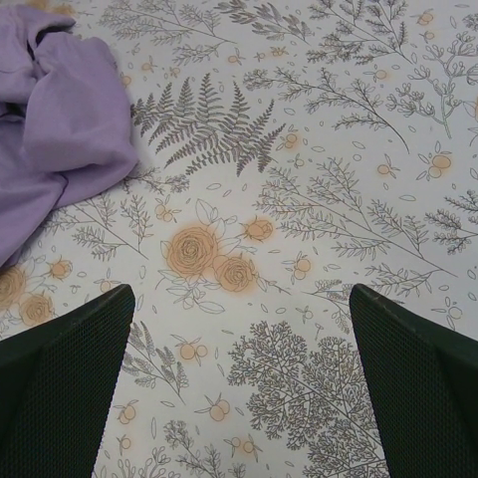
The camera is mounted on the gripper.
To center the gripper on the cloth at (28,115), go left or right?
Looks like left.
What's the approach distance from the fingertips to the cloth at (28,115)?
Roughly 18.7cm ahead of the tips.
